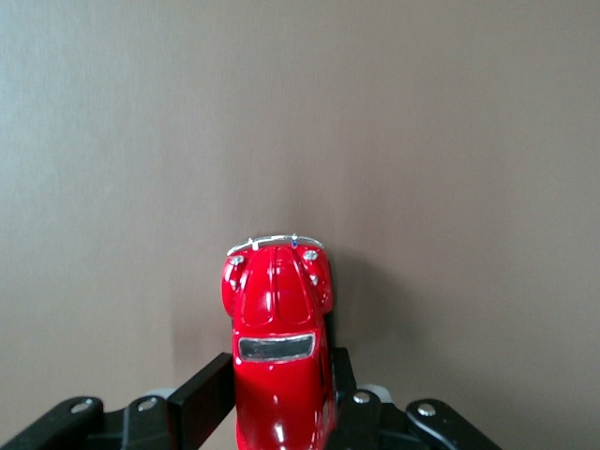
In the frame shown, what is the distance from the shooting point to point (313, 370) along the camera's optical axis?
0.135 meters

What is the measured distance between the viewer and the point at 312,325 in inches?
5.43

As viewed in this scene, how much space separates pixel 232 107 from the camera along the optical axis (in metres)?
0.157

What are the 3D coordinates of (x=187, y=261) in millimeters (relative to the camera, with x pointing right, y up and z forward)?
(-51, -14, 159)

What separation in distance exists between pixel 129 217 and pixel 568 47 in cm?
20.7

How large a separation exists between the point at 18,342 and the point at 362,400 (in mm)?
150

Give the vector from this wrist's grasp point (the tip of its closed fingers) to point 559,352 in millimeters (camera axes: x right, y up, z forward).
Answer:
(127, 6, 0)

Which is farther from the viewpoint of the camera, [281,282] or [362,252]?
[362,252]

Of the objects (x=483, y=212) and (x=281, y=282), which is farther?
(x=483, y=212)

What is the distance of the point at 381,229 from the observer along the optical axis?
0.161 meters

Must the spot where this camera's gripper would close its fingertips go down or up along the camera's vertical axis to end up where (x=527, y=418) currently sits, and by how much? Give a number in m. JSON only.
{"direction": "down", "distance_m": 0.025}

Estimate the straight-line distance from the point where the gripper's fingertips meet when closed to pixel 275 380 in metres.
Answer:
0.032

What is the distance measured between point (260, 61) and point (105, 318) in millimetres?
131

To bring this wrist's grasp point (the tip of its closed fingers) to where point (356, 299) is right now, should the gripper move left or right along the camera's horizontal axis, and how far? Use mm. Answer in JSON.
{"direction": "right", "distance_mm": 34}

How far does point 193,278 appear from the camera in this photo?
15.9 centimetres

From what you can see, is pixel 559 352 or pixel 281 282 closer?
pixel 281 282

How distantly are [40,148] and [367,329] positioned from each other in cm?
16.3

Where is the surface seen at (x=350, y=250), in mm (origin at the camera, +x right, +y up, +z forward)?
(21, -10, 161)

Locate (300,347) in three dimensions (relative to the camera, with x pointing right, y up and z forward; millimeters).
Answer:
(-1, -44, 136)

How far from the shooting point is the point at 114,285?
0.520 ft

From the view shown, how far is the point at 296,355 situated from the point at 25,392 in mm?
125

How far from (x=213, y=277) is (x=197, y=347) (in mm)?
32

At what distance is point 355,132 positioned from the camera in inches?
6.24

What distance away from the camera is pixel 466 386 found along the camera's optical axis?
165mm

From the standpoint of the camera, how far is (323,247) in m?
0.160
